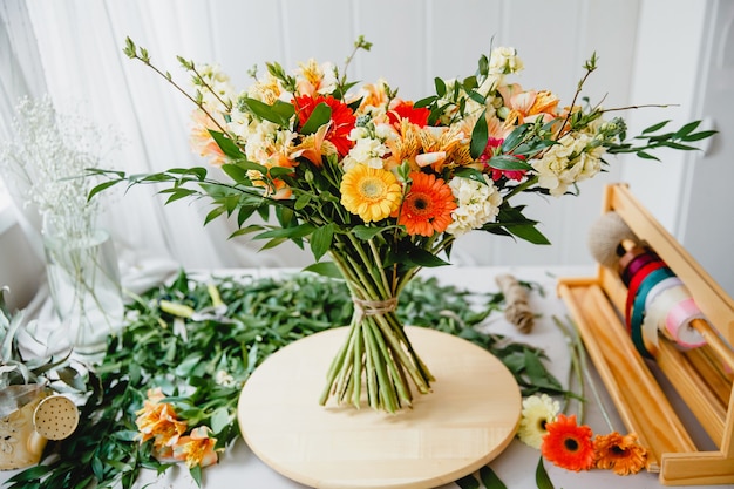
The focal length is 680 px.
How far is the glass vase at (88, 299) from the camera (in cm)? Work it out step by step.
Endpoints: (81, 241), (95, 351)
Physical size ≈ 19.5 cm
Size in pixels = √((95 − 81)² + (351 − 241)²) = 111 px
Distance = focal length × physical size ÷ size in pixels = 680 × 19.5 ÷ 111 = 119.5 cm
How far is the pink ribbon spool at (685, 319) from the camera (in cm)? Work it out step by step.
Endpoints: (686, 298), (686, 349)
Physical size ≈ 7.3 cm
Size in pixels = 349 − 298 = 51 px
Distance = focal length × physical size ÷ size in pixels = 680 × 7.3 ÷ 51 = 97.3 cm
